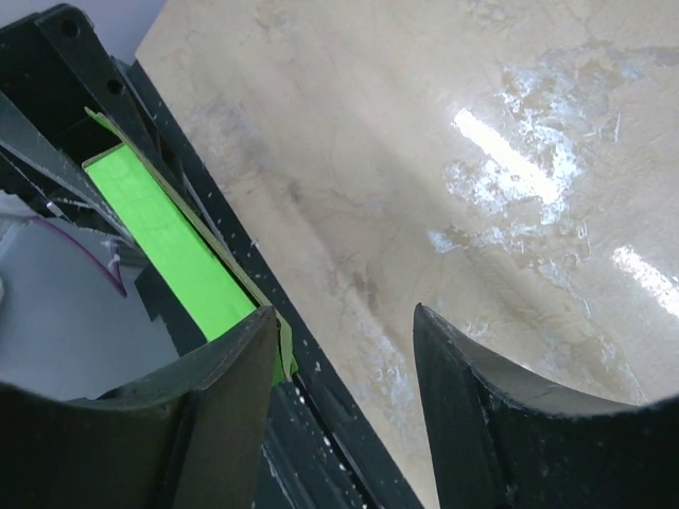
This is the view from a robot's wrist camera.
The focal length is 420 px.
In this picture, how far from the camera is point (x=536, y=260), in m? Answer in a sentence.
The distance from the camera to point (x=536, y=260) is 0.290 m.
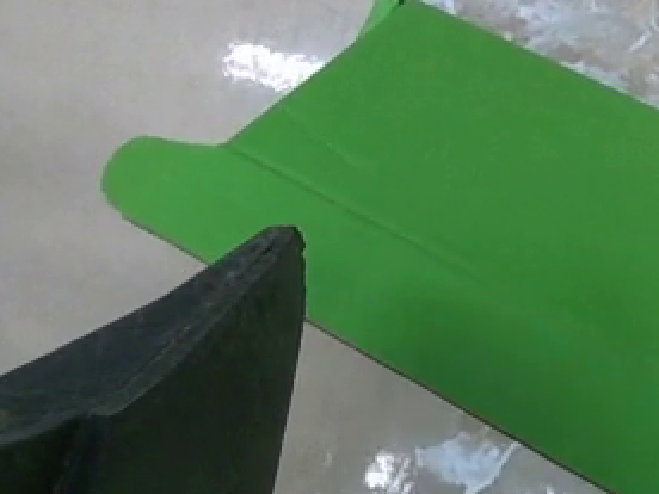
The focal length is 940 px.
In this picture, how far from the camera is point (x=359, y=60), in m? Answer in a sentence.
The distance from the camera to point (x=359, y=60) is 0.227 m.
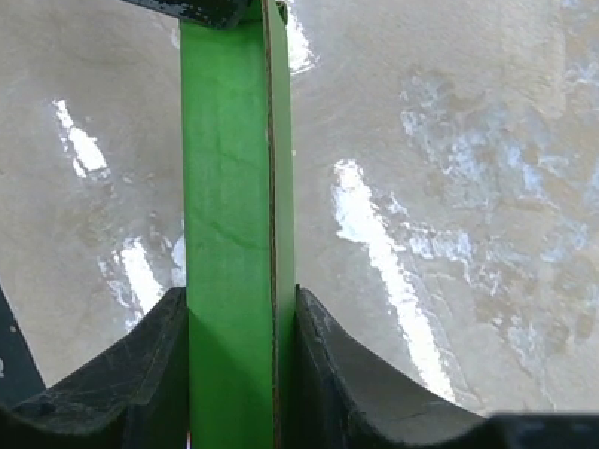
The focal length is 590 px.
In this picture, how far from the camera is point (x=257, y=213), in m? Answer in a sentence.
The distance from the camera to point (x=257, y=213) is 0.125 m.
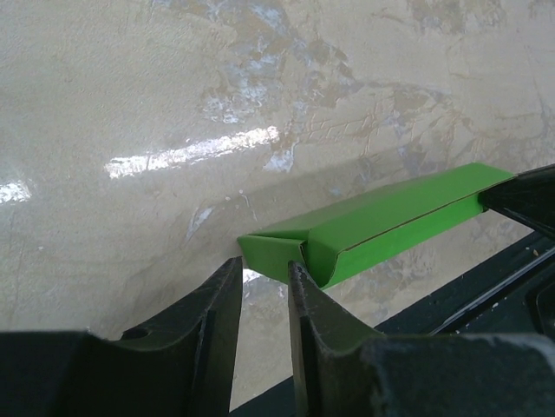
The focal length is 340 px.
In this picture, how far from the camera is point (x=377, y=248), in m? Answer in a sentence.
The distance from the camera to point (x=377, y=248) is 0.158 m.
